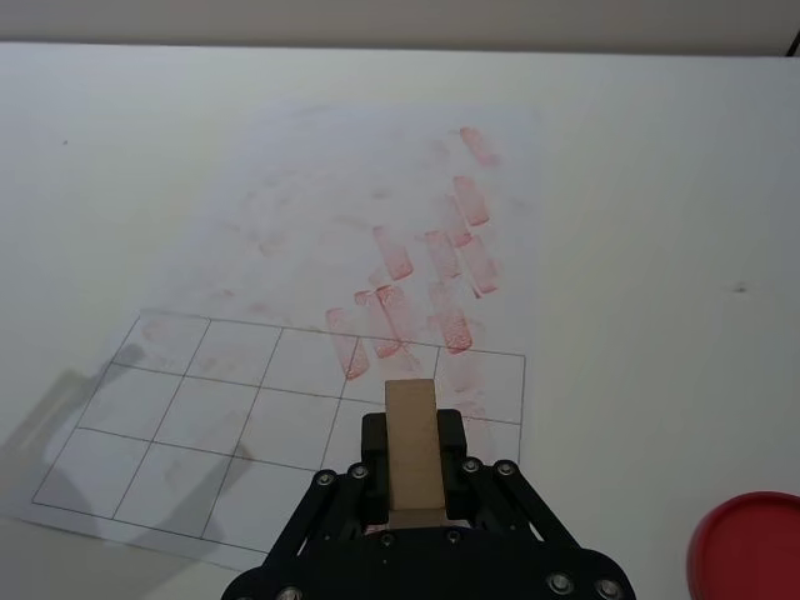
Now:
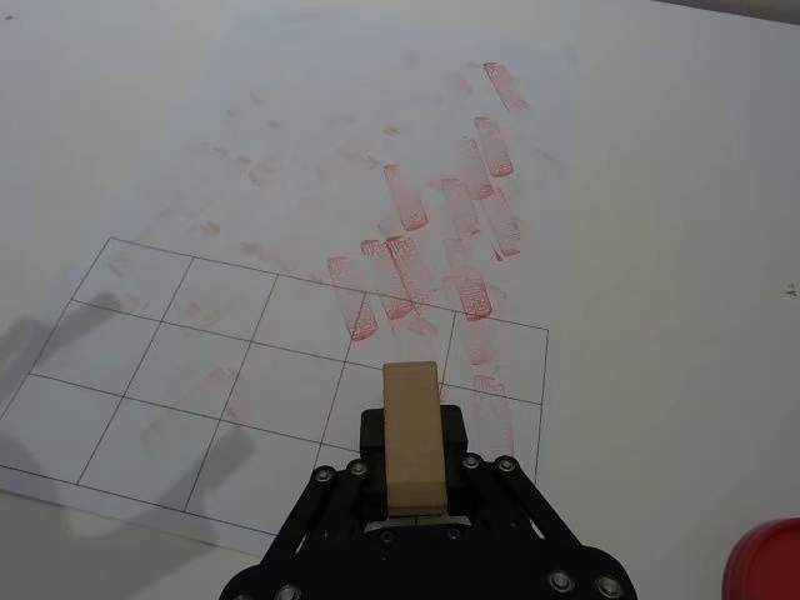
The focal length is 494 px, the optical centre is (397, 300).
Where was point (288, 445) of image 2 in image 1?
[290, 475]
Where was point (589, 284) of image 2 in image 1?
[563, 311]
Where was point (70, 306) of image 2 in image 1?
[111, 368]
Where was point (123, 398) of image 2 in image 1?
[151, 442]
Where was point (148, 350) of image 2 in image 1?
[173, 400]
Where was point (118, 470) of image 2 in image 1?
[146, 505]
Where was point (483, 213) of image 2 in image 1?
[462, 258]
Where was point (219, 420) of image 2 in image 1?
[232, 457]
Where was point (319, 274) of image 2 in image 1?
[318, 324]
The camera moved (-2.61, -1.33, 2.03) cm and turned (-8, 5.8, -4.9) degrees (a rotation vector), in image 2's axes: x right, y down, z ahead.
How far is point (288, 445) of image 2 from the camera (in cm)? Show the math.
In image 1: (290, 475)
Lens distortion: small
Without the rotation = (290, 475) rotated by (8, -5.8, 4.9) degrees = (230, 393)
Parallax in x = 230 − 288 = -58 px
Pixels from centre = 230 − 397 = -167 px
Depth = (focal length × move right − pixels from centre × move ahead) ÷ parallax = (494 × (-2.61) − (-167) × 2.03) ÷ (-58) = (-1289.34 − (-339.01)) ÷ (-58) = -950.33 ÷ (-58) = 16.4 cm
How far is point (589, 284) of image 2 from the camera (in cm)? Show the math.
In image 1: (563, 311)
Lens distortion: small
Without the rotation = (563, 311) rotated by (8, -5.8, 4.9) degrees = (511, 254)
Parallax in x = 511 − 589 = -78 px
Pixels from centre = 511 − 397 = 114 px
Depth = (focal length × move right − pixels from centre × move ahead) ÷ parallax = (494 × (-2.61) − 114 × 2.03) ÷ (-78) = (-1289.34 − 231.42) ÷ (-78) = -1520.76 ÷ (-78) = 19.5 cm
